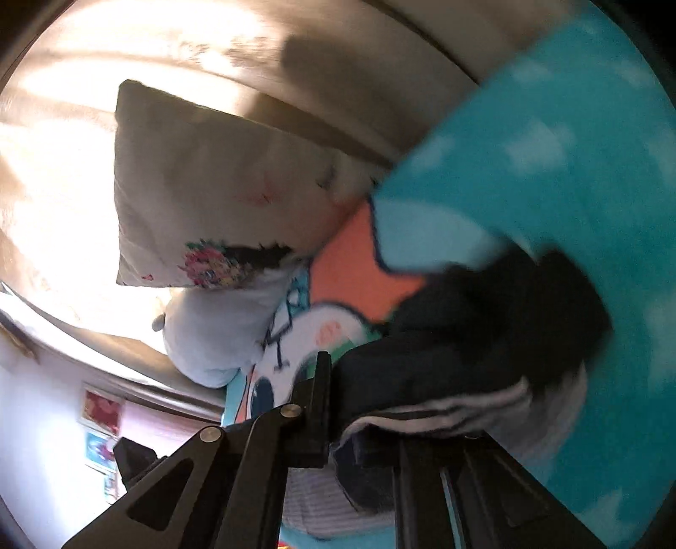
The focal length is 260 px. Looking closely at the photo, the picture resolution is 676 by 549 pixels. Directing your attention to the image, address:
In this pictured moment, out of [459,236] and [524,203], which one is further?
[459,236]

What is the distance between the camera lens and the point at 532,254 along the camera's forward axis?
12.3cm

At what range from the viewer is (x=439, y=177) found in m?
0.208

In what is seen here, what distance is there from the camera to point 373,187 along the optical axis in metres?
0.291

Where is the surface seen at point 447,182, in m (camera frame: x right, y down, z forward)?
(0.098, -0.091, 0.198)

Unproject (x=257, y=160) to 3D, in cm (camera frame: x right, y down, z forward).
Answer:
(-7.3, -12.2, 22.0)

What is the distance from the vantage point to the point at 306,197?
0.270 m

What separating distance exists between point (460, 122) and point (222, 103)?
0.245 m

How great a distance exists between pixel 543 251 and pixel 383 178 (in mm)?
207

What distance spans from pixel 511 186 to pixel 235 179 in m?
0.236

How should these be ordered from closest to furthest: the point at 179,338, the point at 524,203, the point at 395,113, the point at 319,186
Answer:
the point at 524,203 → the point at 395,113 → the point at 319,186 → the point at 179,338

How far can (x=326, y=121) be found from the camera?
22.1 cm

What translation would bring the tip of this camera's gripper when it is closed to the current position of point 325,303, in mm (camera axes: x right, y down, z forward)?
(-12, -18, 173)

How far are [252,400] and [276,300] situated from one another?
0.179 meters

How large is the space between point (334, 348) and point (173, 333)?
1.185ft

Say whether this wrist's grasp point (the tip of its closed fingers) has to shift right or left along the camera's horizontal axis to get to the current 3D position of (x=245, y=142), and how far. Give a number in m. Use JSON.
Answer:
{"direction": "left", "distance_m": 0.083}

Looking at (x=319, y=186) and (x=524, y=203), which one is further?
(x=319, y=186)

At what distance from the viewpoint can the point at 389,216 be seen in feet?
0.825

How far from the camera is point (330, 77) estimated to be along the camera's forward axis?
180mm

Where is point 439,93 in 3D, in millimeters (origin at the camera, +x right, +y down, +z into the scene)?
(103, -191, 187)

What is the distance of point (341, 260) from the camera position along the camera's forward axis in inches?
11.79

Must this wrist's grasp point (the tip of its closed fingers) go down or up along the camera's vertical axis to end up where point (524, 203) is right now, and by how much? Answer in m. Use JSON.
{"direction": "up", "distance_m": 0.093}

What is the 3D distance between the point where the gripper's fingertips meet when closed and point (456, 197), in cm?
15.8

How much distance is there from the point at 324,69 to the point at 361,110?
56mm

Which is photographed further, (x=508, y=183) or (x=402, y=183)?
(x=402, y=183)

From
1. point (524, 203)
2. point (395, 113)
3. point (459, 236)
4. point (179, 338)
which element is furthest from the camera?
point (179, 338)

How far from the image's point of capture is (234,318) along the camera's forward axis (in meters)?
0.420
